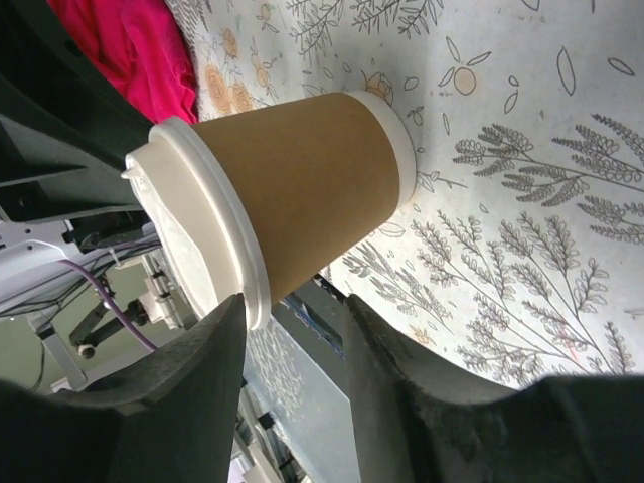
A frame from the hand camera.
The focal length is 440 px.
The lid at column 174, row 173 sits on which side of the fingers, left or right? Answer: left
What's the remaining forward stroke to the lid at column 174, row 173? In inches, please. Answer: 1.2 inches
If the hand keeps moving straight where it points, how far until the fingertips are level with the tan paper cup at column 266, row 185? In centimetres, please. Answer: 3.2 centimetres
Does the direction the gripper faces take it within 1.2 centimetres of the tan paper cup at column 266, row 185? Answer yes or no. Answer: no
